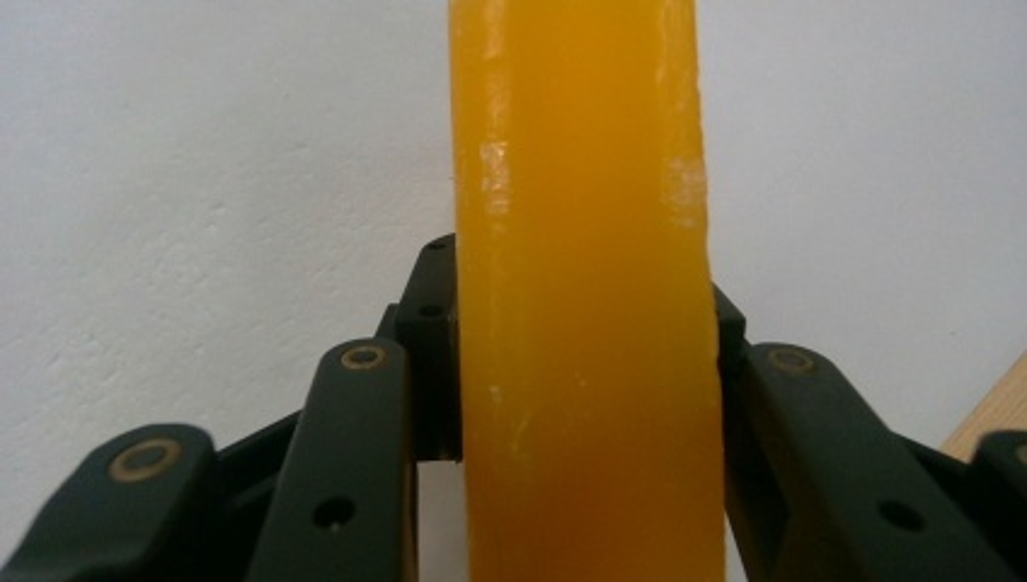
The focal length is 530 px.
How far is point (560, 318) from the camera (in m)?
0.07
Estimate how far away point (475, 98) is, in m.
0.07
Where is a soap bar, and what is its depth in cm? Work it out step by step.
Pixel: (594, 454)
Endpoints: (458, 294), (709, 285)
Span in pixels = sqrt((709 - 458)^2 + (294 - 285)^2) = 251 px
True span: about 3.6 cm
Distance from the camera = focal length * true span / span in pixels = 530 * 3.6 / 251 = 7.6 cm
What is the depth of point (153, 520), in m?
0.05
